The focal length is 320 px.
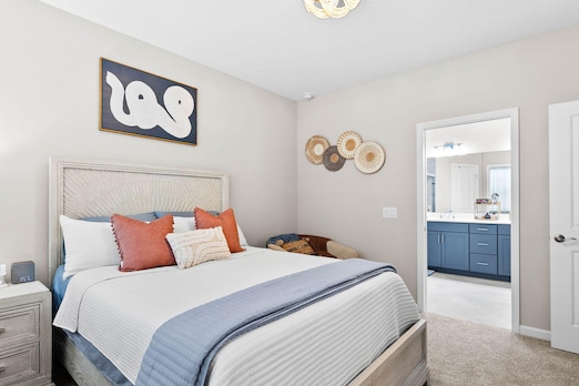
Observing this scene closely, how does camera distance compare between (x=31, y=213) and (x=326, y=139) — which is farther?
(x=326, y=139)

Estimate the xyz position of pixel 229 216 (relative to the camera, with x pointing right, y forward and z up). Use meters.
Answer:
(-0.53, 2.79, -0.21)

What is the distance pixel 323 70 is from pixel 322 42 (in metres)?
0.57

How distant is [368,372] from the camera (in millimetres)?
1422

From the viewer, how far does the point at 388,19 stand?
2468 mm

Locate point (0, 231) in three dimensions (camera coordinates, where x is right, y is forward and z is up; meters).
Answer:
(-1.90, 2.09, -0.25)

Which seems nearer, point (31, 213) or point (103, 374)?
point (103, 374)

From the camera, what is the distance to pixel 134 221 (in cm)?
221

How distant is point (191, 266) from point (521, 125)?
2.97m

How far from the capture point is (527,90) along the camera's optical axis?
2766mm

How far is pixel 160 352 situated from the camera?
1068mm

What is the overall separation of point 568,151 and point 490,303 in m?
1.97

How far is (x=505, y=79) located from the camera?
287 cm

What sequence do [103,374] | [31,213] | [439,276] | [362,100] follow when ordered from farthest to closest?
[439,276]
[362,100]
[31,213]
[103,374]

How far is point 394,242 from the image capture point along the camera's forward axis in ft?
11.5

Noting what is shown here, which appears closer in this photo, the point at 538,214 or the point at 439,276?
the point at 538,214

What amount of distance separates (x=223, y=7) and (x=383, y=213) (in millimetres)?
2537

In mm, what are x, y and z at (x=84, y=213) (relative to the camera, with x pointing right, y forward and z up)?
(-1538, 2393, -157)

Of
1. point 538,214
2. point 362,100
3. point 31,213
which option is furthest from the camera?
point 362,100

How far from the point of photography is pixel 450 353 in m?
2.41

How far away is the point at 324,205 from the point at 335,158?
24.7 inches

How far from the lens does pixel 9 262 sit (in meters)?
2.11

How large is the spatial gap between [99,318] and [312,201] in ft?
9.92
